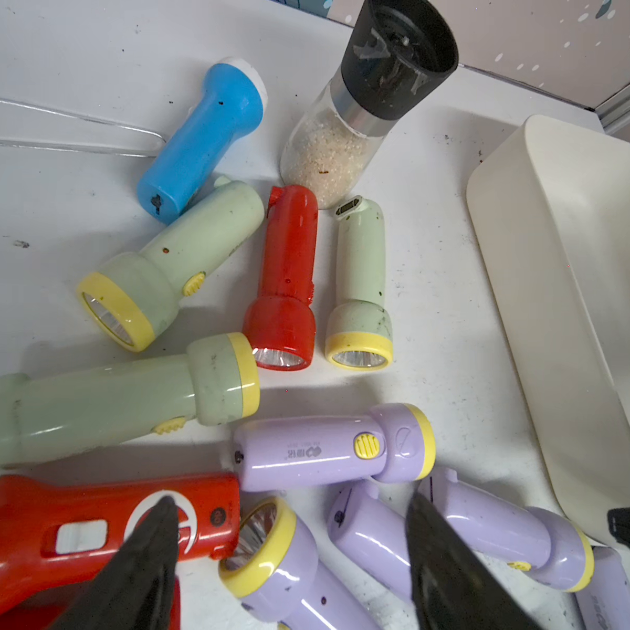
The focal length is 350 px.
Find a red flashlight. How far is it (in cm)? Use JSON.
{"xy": [280, 326], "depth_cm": 20.4}
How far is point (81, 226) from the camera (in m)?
0.218
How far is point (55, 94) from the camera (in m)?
0.235
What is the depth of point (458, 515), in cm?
22.4
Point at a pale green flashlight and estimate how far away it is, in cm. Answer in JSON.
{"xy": [360, 342], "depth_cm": 22.3}
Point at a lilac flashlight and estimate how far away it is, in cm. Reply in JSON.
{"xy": [381, 444], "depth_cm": 21.1}
